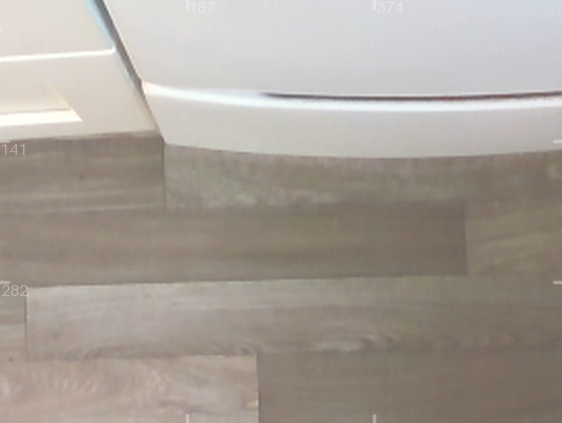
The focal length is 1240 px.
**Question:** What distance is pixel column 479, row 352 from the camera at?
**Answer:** 1.120 metres

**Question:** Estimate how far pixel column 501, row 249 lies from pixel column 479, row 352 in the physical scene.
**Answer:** 0.093 metres

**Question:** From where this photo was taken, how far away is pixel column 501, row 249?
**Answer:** 1.126 metres

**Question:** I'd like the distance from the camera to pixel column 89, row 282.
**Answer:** 1.110 metres

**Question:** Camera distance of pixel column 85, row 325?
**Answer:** 1.107 metres

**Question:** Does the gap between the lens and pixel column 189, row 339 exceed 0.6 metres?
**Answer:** Yep

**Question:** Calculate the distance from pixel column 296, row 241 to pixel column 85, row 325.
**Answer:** 0.204 metres

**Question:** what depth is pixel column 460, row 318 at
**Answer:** 1.121 metres

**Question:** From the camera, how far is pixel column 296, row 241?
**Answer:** 1.120 metres

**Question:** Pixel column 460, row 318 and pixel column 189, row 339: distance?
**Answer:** 0.241 metres

